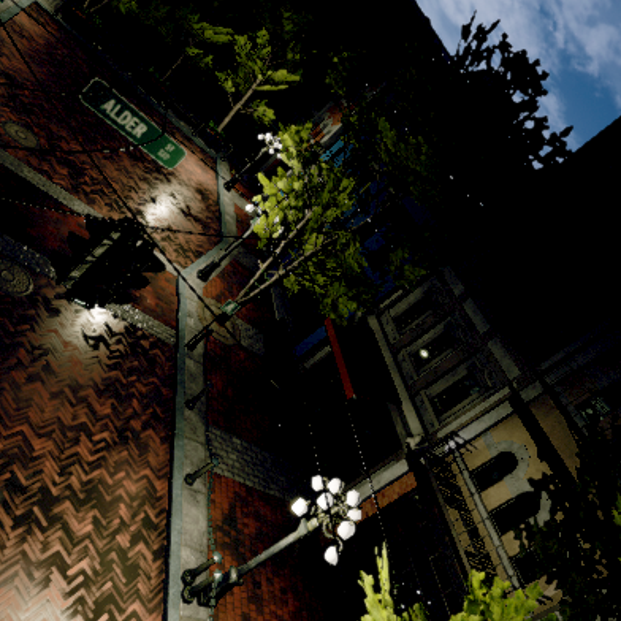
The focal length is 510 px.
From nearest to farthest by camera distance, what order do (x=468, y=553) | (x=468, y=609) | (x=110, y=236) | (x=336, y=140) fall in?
1. (x=110, y=236)
2. (x=468, y=609)
3. (x=468, y=553)
4. (x=336, y=140)

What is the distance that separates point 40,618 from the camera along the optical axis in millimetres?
7643

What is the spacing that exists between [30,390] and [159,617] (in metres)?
4.57

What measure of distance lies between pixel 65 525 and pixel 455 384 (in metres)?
9.03

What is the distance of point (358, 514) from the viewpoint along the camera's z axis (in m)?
8.69

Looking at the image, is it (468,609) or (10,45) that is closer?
(468,609)

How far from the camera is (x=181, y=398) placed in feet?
41.2

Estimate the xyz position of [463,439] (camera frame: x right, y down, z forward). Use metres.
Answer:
(3.50, 2.90, 11.44)

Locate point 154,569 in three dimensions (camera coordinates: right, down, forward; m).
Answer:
(-2.72, 4.56, 9.43)

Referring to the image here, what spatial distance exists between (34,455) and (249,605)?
16.4 ft

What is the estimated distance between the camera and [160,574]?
9.47 m

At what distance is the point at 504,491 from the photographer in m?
10.9

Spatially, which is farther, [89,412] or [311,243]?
[311,243]

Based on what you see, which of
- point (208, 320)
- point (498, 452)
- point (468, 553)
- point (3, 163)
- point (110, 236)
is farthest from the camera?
point (208, 320)

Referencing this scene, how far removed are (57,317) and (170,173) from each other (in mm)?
11060

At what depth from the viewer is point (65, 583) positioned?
26.8 ft

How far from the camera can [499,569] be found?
1028cm

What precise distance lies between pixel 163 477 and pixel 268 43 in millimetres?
20006

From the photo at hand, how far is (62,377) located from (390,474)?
7.68m

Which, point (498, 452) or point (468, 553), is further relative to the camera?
point (498, 452)

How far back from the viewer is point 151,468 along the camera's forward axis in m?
10.8

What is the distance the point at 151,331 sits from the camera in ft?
44.3

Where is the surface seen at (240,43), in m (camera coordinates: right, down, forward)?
(-3.17, -12.29, 22.92)
